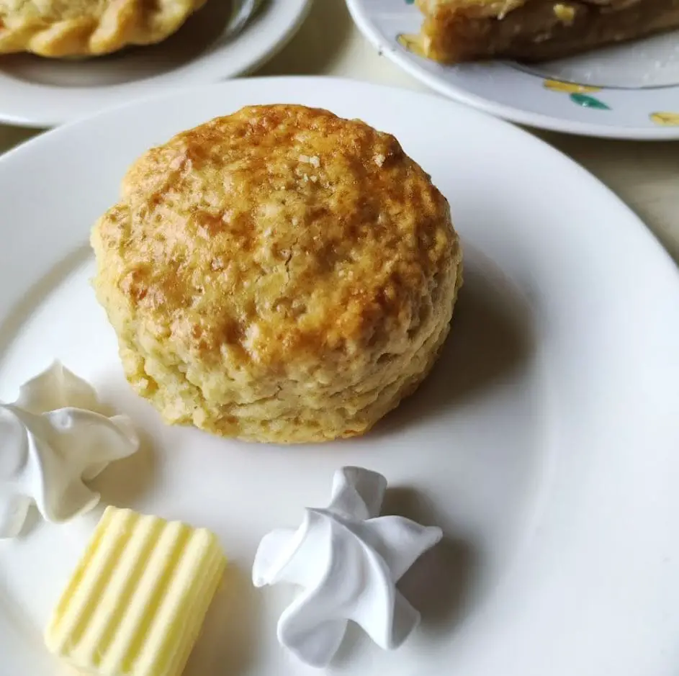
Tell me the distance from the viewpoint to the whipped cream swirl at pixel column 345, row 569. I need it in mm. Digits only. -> 196
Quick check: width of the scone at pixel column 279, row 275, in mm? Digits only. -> 70
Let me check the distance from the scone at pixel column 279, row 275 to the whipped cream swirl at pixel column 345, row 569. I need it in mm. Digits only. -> 55
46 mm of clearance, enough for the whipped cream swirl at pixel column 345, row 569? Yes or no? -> Yes.
